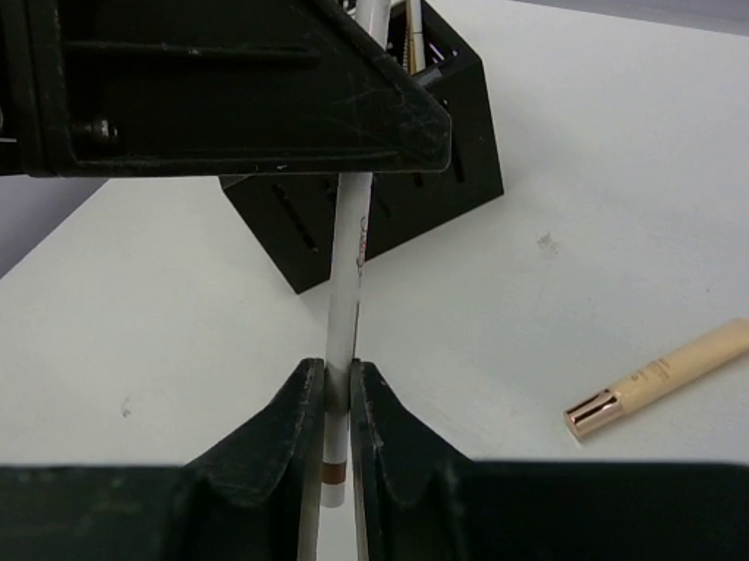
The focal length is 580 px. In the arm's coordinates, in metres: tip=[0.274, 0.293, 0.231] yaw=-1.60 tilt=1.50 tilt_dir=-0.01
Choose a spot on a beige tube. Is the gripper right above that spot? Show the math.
Beige tube: pixel (669, 375)
Where the gripper would land: (336, 372)
Gap right in the image ≈ 0.127 m
Gap up in the image ≈ 0.085 m
Image right, in the arm's axes = (cos(yaw), sin(yaw)) = (cos(-1.60), sin(-1.60)) = (-0.029, -1.000)
Image up, in the arm's axes = (-sin(yaw), cos(yaw)) = (1.000, -0.029)
Move = gap right × image right + gap up × image up = 0.127 × (-0.029, -1.000) + 0.085 × (1.000, -0.029) = (0.081, -0.129) m
Goal = tip + move = (0.274, 0.293) + (0.081, -0.129) = (0.355, 0.164) m
Distance to move = √(0.081² + (-0.129)²) = 0.152 m
Lined up (within 0.02 m)? 0.152 ≥ 0.02, so no
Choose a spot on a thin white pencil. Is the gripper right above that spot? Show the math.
Thin white pencil: pixel (349, 265)
Where the gripper would land: (336, 372)
Gap right in the image ≈ 0.010 m
Gap up in the image ≈ 0.018 m
Image right, in the arm's axes = (cos(yaw), sin(yaw)) = (cos(-1.60), sin(-1.60)) = (-0.029, -1.000)
Image up, in the arm's axes = (-sin(yaw), cos(yaw)) = (1.000, -0.029)
Move = gap right × image right + gap up × image up = 0.010 × (-0.029, -1.000) + 0.018 × (1.000, -0.029) = (0.018, -0.011) m
Goal = tip + move = (0.274, 0.293) + (0.018, -0.011) = (0.292, 0.282) m
Distance to move = √(0.018² + (-0.011)²) = 0.021 m
Lined up (within 0.02 m)? 0.021 ≥ 0.02, so no
